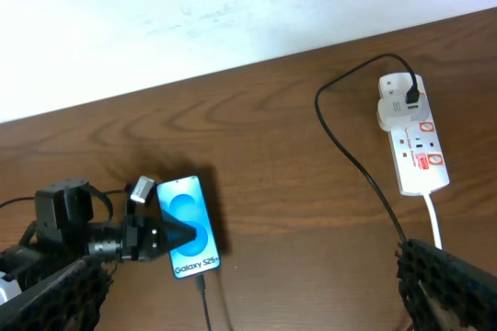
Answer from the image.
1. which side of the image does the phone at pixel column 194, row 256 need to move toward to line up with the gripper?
Right
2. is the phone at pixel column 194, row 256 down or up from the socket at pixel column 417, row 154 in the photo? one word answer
Down
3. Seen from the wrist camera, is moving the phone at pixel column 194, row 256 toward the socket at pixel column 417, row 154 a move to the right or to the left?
Right
